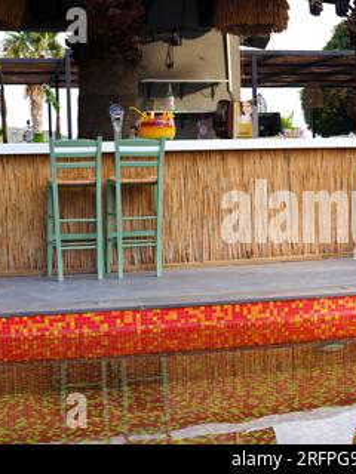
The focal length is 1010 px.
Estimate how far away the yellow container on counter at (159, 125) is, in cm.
836.7
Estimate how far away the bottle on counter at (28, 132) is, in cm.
892.2
